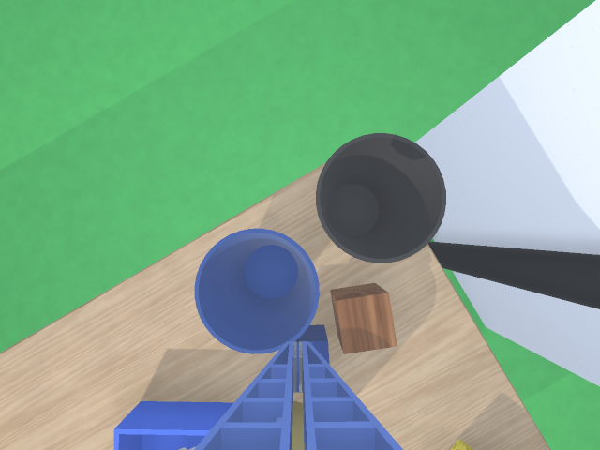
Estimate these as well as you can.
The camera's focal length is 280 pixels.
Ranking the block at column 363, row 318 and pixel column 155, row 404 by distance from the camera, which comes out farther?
pixel column 155, row 404
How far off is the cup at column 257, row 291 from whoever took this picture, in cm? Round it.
30 cm
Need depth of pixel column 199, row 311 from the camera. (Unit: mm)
204 mm
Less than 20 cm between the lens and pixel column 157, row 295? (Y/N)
N
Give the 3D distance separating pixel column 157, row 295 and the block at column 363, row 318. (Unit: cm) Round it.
22 cm
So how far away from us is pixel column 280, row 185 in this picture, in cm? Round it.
116 cm
